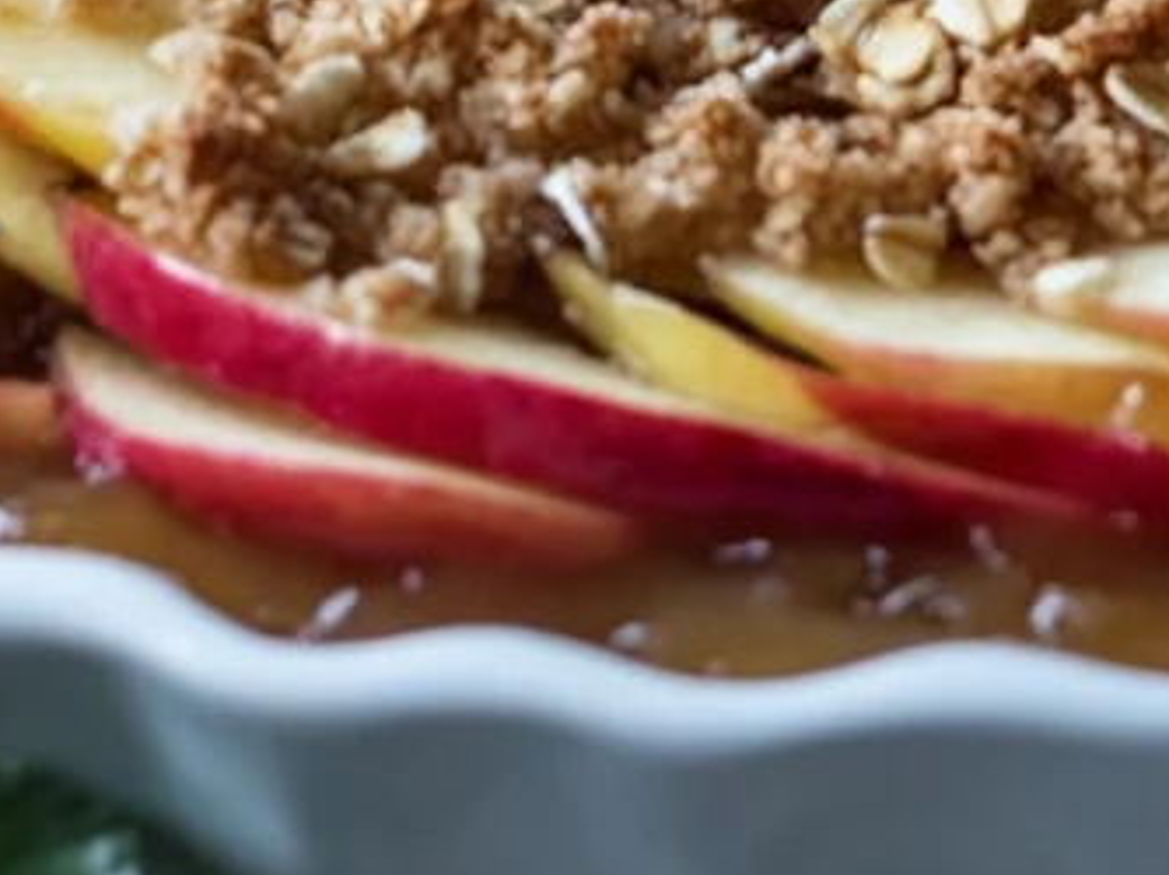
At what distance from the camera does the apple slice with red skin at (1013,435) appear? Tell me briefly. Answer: Roughly 470 mm from the viewpoint.
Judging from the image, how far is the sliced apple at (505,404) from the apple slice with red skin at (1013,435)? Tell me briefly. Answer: ~30 mm
